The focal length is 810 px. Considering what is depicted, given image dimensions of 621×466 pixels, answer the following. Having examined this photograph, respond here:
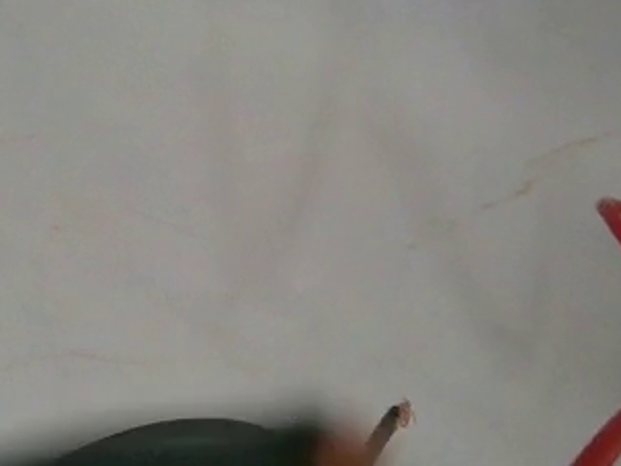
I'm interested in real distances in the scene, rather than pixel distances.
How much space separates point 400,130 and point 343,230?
3.4 centimetres

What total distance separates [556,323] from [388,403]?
4.4cm

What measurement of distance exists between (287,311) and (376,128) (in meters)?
0.06

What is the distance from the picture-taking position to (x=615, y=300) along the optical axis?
19.9cm

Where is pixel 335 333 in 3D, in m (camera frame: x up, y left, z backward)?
(-0.026, -0.006, -0.214)

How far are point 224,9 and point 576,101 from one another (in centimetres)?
12.1

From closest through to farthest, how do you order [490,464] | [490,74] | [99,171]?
[490,464] → [490,74] → [99,171]

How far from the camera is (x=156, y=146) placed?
10.21 inches

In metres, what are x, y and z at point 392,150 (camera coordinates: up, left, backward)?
(0.023, -0.023, -0.233)

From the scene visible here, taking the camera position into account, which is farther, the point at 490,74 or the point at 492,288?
the point at 490,74

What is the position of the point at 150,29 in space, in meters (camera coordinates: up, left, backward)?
(0.073, 0.057, -0.283)

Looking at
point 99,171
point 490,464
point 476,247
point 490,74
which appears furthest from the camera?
point 99,171

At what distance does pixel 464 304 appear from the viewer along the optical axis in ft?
0.68

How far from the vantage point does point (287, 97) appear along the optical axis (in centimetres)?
25.3

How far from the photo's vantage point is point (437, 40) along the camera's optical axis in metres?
0.25

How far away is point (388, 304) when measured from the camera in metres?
0.21

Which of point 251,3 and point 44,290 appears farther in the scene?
point 251,3

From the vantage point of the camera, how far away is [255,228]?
235 mm

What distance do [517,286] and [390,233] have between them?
0.118 ft

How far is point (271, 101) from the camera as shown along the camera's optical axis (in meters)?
0.25

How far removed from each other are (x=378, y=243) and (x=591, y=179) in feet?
0.18

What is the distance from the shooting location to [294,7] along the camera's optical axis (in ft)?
0.88

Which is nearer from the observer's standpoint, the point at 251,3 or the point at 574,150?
the point at 574,150
